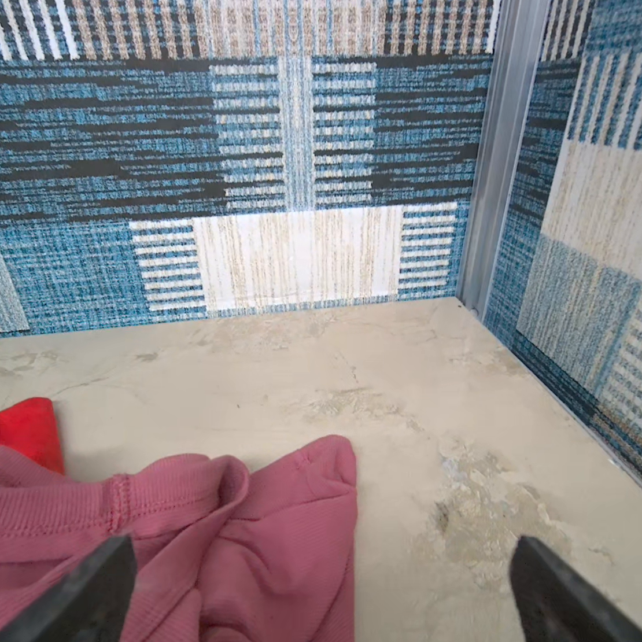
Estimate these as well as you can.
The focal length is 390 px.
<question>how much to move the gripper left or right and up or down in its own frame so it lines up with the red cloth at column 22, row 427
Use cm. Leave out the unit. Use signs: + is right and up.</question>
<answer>[-22.6, -10.1]</answer>
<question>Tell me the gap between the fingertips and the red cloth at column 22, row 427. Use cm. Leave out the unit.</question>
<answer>30.5</answer>
